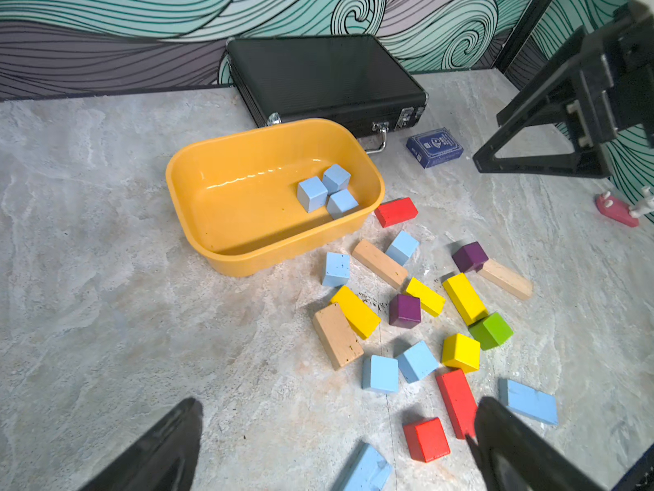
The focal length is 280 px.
**Question:** If the camera pans right, does the red cube seen at x=428, y=447 leave the frame earlier or later than whatever is at the centre right now?
**Answer:** later

**Question:** Cropping away the lower part of the picture bit by bit, which of the red cube seen at x=428, y=447 or the blue cube seen at x=379, y=370 is the last to remain?
**Answer:** the blue cube

**Question:** In the picture, is moving to the blue block seen at x=527, y=401 from the centre a move away from or towards the left edge?
**Answer:** away from

**Question:** If the red cube seen at x=428, y=447 had been mistakenly moved to exactly where the blue block seen at x=527, y=401 is, which way would it need to go back in the image, left or right?
**Answer:** left

